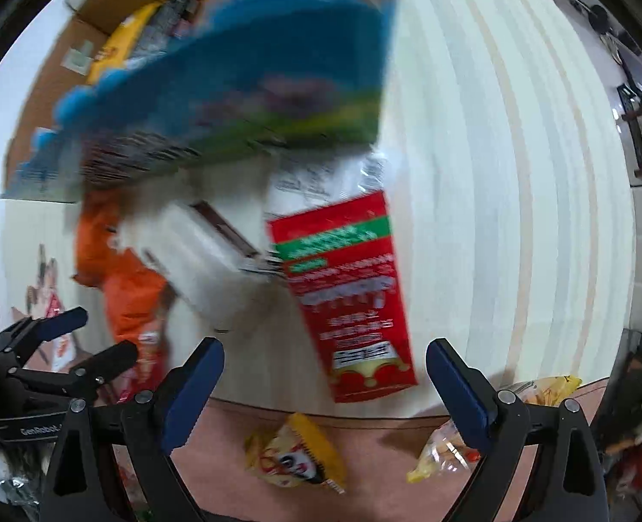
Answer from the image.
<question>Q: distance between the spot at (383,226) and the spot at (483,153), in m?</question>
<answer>0.082</answer>
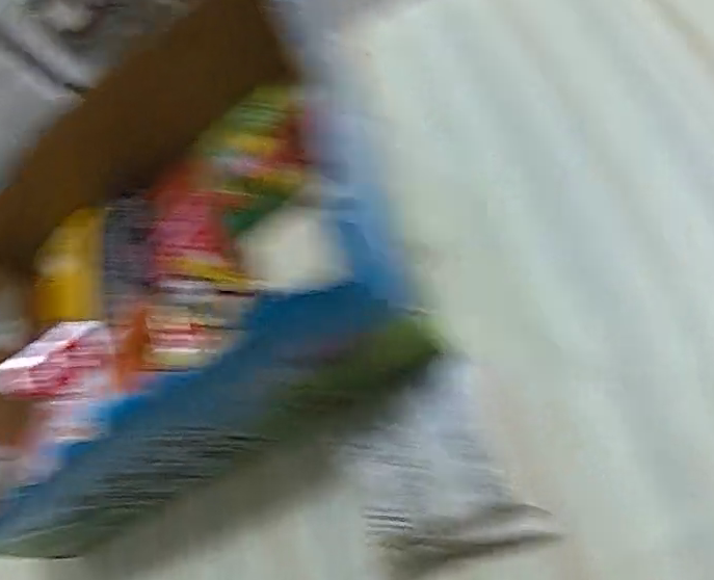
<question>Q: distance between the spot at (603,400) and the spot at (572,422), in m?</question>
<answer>0.018</answer>
